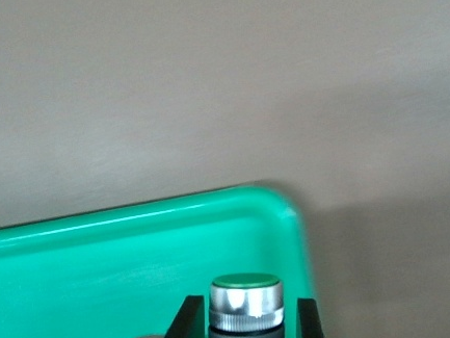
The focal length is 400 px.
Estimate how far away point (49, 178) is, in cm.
25.3
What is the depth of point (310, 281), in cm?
24.5
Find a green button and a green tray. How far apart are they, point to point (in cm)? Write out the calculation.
Green button: at (242, 280), depth: about 13.9 cm
Green tray: at (91, 282), depth: about 26.0 cm
Gap across the image: about 11.2 cm
Depth gap = 26.0 - 13.9 = 12.1 cm
Straight-line distance = sqrt(gap across the image^2 + depth gap^2) = sqrt(11.2^2 + 12.1^2) = 16.5 cm
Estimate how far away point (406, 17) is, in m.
0.24
